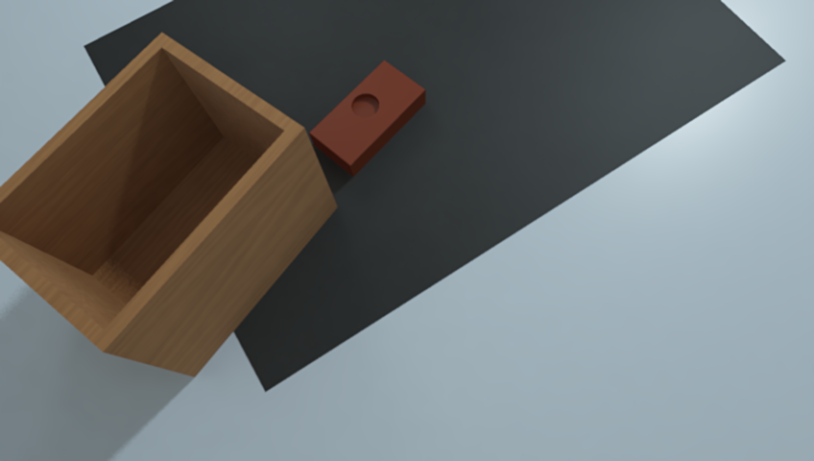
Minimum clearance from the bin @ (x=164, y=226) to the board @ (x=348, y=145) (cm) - 2.7 cm
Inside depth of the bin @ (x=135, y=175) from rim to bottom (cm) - 11.1 cm
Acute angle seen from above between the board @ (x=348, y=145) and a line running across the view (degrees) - 49°
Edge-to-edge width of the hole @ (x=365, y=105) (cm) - 2.2 cm
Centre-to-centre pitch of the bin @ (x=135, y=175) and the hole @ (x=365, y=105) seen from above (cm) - 15.8 cm
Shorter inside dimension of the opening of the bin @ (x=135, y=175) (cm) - 10.2 cm
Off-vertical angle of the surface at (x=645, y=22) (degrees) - 90°
